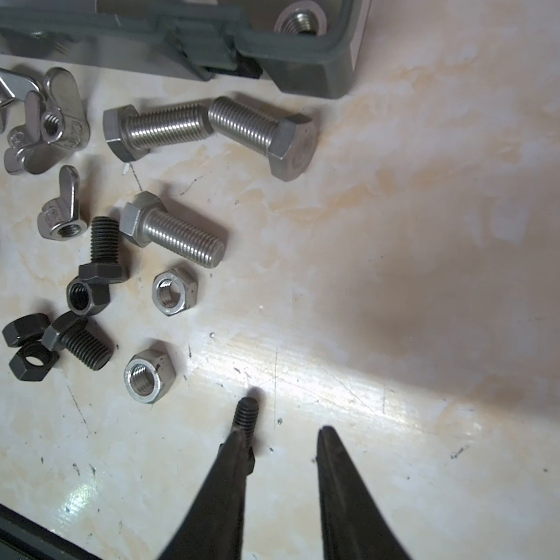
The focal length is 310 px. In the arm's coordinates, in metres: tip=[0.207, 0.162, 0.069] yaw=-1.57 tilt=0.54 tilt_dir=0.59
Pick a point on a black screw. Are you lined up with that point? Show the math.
Black screw: at (246, 413)
Spot straight below the gripper: (326, 380)
Gap right in the picture ≈ -0.039 m
Gap up in the picture ≈ -0.017 m
Picture right, in the arm's axes = (cos(yaw), sin(yaw)) = (cos(-1.57), sin(-1.57)) = (0.001, -1.000)
Picture up, in the arm's axes = (-sin(yaw), cos(yaw)) = (1.000, 0.001)
Move = gap right × picture right + gap up × picture up = -0.039 × (0.001, -1.000) + (-0.017) × (1.000, 0.001) = (-0.017, 0.039) m
Target = tip + move = (0.207, 0.162) + (-0.017, 0.039) = (0.190, 0.201) m
Length of the move = √((-0.017)² + 0.039²) = 0.043 m
Lined up (within 0.02 m)? 0.043 ≥ 0.02, so no
